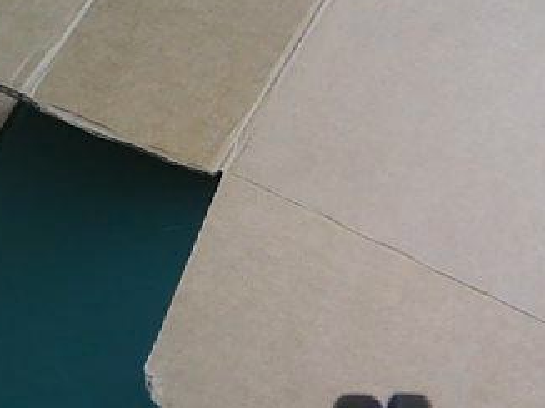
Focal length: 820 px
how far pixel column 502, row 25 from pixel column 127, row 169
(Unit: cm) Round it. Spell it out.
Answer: Sixteen centimetres.
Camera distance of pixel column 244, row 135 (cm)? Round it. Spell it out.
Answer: Thirty-three centimetres.
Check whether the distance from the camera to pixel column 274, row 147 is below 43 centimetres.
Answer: Yes.
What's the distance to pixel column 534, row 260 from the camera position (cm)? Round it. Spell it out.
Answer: Twenty-nine centimetres.
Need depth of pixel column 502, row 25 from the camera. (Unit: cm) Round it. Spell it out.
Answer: Thirty-three centimetres.
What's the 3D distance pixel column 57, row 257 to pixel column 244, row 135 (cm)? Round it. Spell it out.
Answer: Eight centimetres.
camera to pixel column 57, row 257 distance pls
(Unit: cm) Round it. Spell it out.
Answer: Thirty-three centimetres.
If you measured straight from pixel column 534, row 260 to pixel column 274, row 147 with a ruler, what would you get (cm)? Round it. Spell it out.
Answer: Eleven centimetres.
